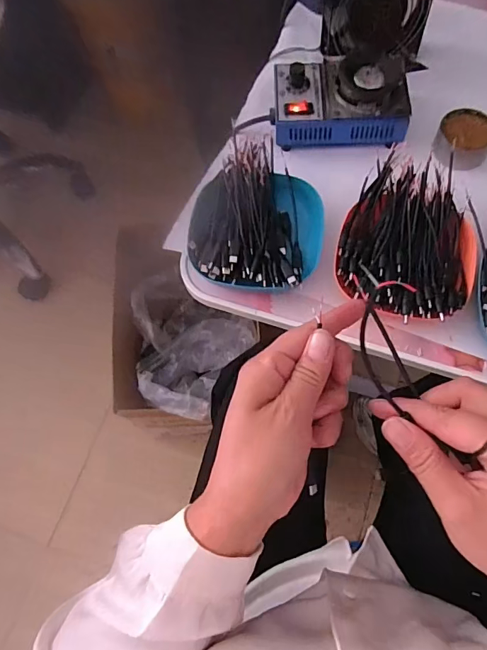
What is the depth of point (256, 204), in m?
0.449
